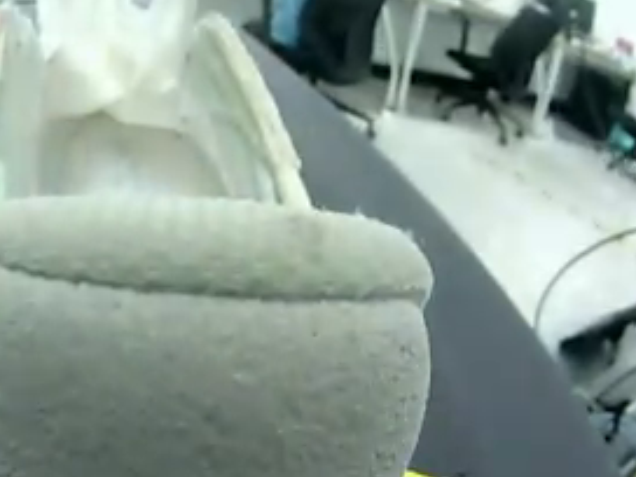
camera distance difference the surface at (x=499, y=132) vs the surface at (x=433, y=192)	106 cm
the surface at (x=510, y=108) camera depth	348 cm
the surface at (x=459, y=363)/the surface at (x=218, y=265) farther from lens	The surface at (x=459, y=363)
